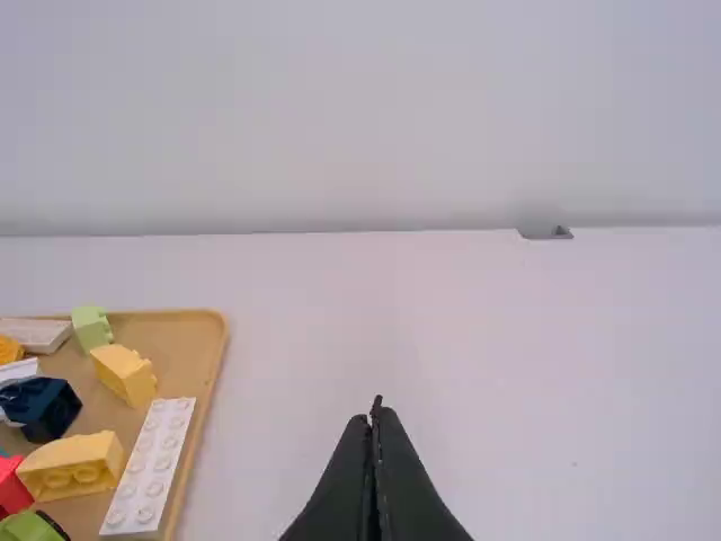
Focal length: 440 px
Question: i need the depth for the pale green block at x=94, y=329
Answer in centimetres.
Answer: around 36.7 centimetres

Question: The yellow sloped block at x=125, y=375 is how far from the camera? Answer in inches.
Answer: around 12.3 inches

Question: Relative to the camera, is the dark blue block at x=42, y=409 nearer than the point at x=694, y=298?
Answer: yes

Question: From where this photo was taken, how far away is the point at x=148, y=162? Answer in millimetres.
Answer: around 536 millimetres

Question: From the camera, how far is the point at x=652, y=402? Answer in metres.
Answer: around 0.337 metres

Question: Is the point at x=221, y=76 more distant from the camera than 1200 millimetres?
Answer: no

